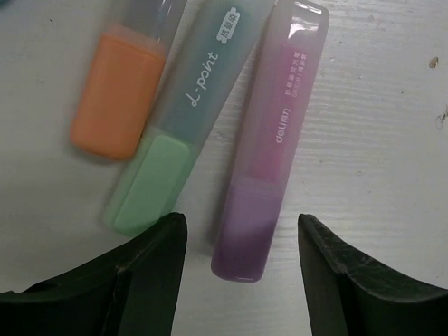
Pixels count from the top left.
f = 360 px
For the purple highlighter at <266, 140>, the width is 2.4 cm.
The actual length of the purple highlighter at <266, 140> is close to 12.2 cm.
